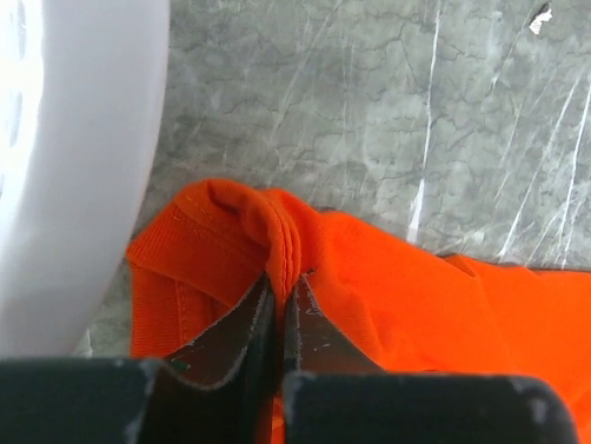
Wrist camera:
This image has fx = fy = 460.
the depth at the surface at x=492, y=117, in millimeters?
Approx. 194 mm.
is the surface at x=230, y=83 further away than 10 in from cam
No.
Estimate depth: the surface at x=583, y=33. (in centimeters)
Approx. 21 cm.
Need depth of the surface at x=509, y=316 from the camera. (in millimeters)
Approx. 224 mm.
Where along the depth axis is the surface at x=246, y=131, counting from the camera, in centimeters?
Approx. 15 cm.
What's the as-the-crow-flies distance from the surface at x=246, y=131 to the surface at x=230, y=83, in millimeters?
Approx. 16 mm.
